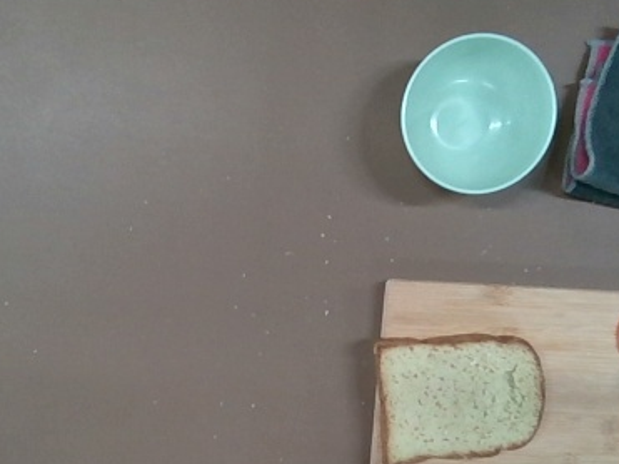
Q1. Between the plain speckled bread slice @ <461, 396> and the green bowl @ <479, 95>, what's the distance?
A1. ~25.0 centimetres

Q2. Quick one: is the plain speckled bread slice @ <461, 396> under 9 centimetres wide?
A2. no

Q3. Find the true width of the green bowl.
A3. ~11.8 centimetres

